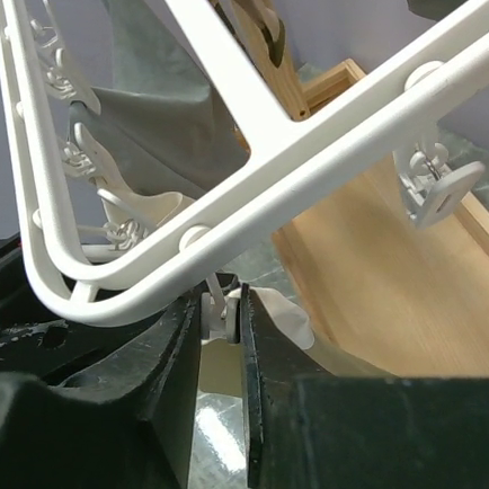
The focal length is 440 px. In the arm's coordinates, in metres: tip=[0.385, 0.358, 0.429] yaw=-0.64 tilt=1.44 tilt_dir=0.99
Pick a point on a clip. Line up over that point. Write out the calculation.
Clip: pixel (220, 303)
Going straight down, the gripper lands at: (220, 298)
Offset right in the image ≈ -0.004 m
Offset up in the image ≈ 0.002 m
Image right, in the arm's axes = (cos(yaw), sin(yaw)) = (cos(-0.64), sin(-0.64)) = (0.802, -0.597)
Image up, in the arm's axes = (-sin(yaw), cos(yaw)) = (0.597, 0.802)
Move = offset right × image right + offset up × image up = -0.004 × (0.802, -0.597) + 0.002 × (0.597, 0.802) = (-0.002, 0.004) m
Target = tip + move = (0.385, 0.358) + (-0.002, 0.004) = (0.383, 0.362) m
Length of the move = √((-0.002)² + 0.004²) = 0.004 m
Lined up to begin with (within 0.02 m)? 0.004 < 0.02, so yes
